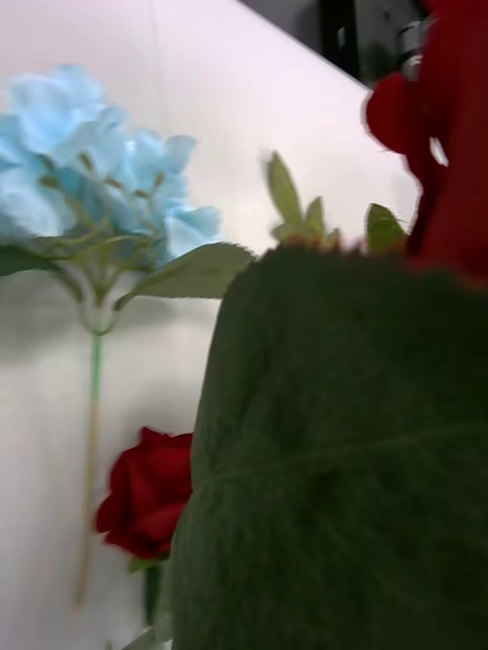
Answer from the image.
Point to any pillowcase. I can't spot any pillowcase.
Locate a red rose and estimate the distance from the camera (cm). <148, 493>, 22.4 centimeters
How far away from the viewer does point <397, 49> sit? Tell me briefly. Approximately 205.1 centimeters.
